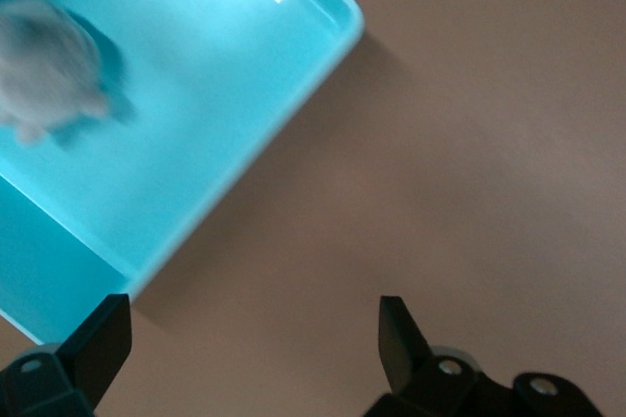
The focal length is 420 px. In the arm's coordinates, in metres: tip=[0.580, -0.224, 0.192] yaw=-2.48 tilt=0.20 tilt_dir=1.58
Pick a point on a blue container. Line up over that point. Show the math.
Blue container: at (218, 29)
Spot straight below the gripper: (295, 179)
Error right in the image ≈ -0.058 m
Error up in the image ≈ 0.120 m
Image right, in the arm's axes = (cos(yaw), sin(yaw)) = (cos(-2.48), sin(-2.48)) = (-0.789, -0.614)
Image up, in the arm's axes = (-sin(yaw), cos(yaw)) = (0.614, -0.789)
Move = error right × image right + error up × image up = -0.058 × (-0.789, -0.614) + 0.120 × (0.614, -0.789) = (0.119, -0.059) m
Target = tip + move = (0.580, -0.224) + (0.119, -0.059) = (0.699, -0.283) m
Length of the move = √(0.119² + (-0.059)²) = 0.133 m
Lined up before moving (within 0.02 m)? 0.133 ≥ 0.02, so no
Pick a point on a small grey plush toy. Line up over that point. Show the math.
Small grey plush toy: at (36, 60)
Spot straight below the gripper: (295, 179)
Error right in the image ≈ -0.169 m
Error up in the image ≈ 0.101 m
Image right, in the arm's axes = (cos(yaw), sin(yaw)) = (cos(-2.48), sin(-2.48)) = (-0.789, -0.614)
Image up, in the arm's axes = (-sin(yaw), cos(yaw)) = (0.614, -0.789)
Move = error right × image right + error up × image up = -0.169 × (-0.789, -0.614) + 0.101 × (0.614, -0.789) = (0.195, 0.024) m
Target = tip + move = (0.580, -0.224) + (0.195, 0.024) = (0.775, -0.200) m
Length of the move = √(0.195² + 0.024²) = 0.196 m
Lined up before moving (within 0.02 m)? 0.196 ≥ 0.02, so no
